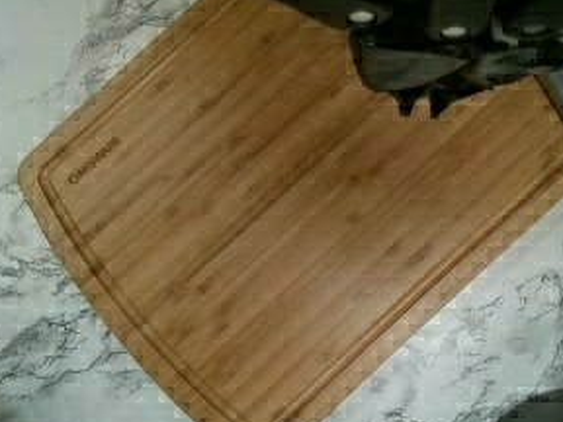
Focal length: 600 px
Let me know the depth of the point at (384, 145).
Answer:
about 434 millimetres
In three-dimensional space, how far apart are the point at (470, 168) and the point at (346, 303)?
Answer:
about 130 millimetres
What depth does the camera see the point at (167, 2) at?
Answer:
about 480 millimetres
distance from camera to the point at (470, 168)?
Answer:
about 421 millimetres
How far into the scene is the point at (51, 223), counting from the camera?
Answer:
about 472 millimetres
